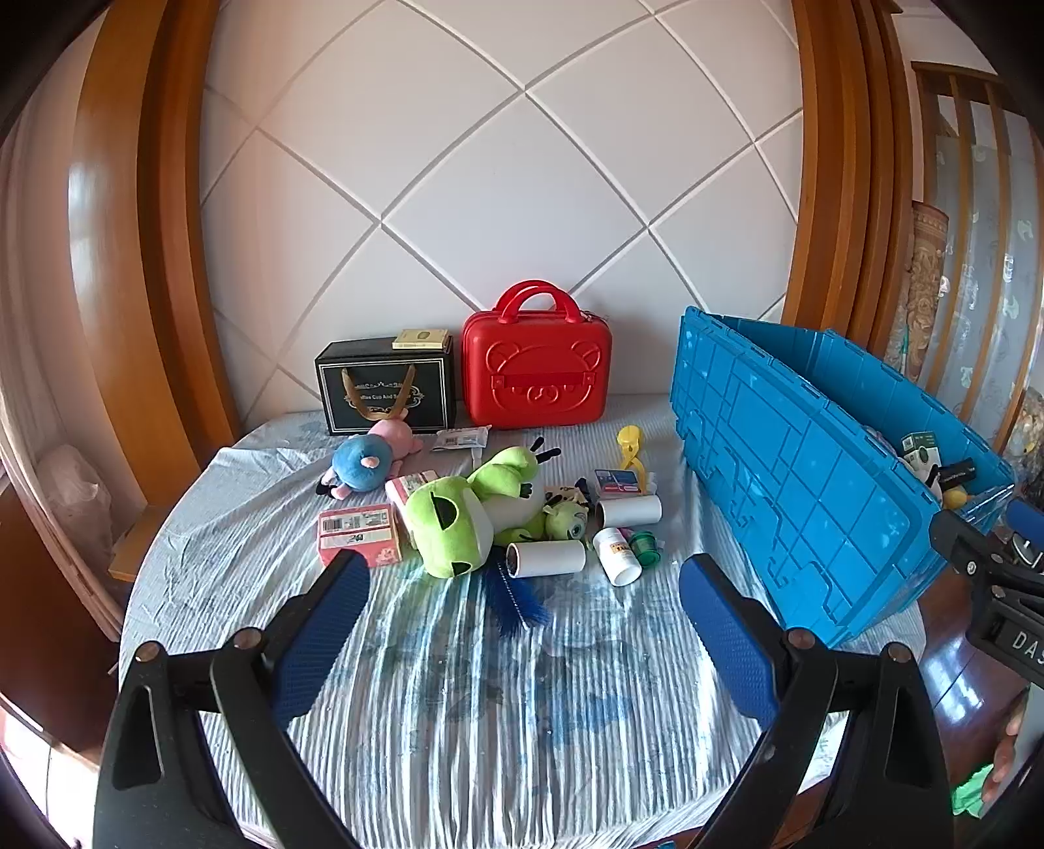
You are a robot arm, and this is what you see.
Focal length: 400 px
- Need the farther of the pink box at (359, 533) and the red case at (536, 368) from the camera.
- The red case.
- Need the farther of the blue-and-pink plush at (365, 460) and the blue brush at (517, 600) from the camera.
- The blue-and-pink plush.
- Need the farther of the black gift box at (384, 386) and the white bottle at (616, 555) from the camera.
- The black gift box.
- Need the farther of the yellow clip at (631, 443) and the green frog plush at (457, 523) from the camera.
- The yellow clip.
